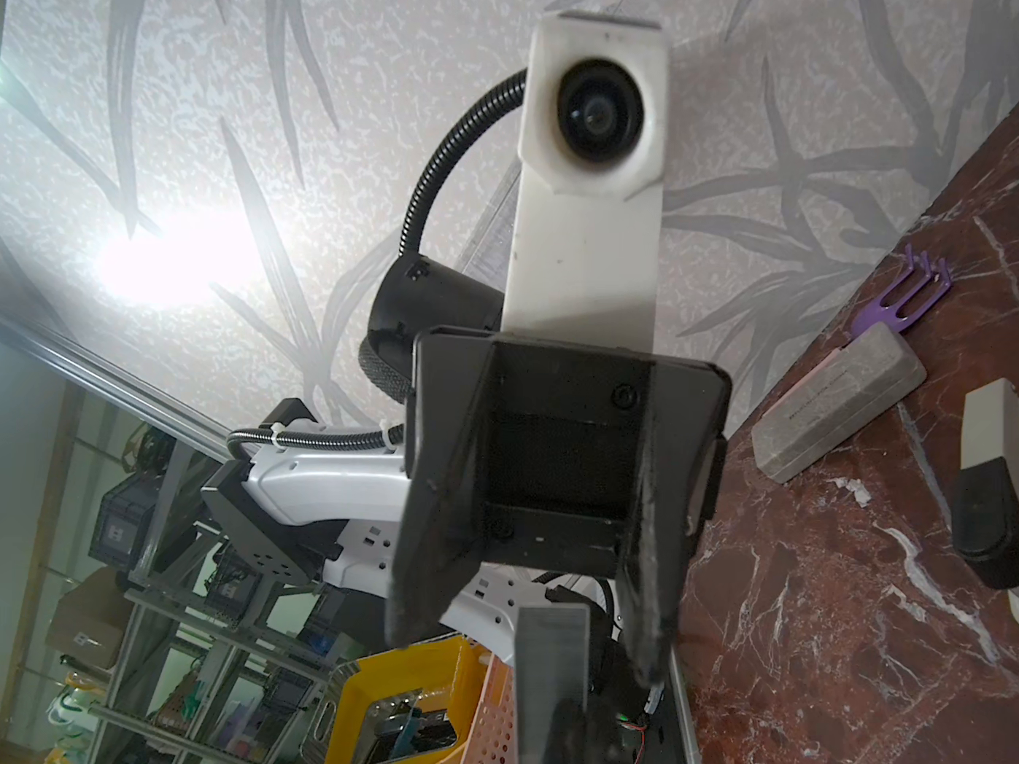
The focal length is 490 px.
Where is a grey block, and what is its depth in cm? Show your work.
Pixel: (869, 375)
Endpoints: (809, 373), (853, 433)
Span in the image = sqrt((853 - 809)**2 + (433 - 373)**2) = 74 px
Physical span ~ 7.1 cm
Distance from the camera = focal length * physical span / span in the image = 490 * 7.1 / 74 = 47.0 cm
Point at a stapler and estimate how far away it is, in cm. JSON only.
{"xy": [1015, 530], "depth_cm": 24.3}
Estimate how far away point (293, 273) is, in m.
0.66
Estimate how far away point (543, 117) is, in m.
0.12
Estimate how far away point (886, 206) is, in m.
0.61
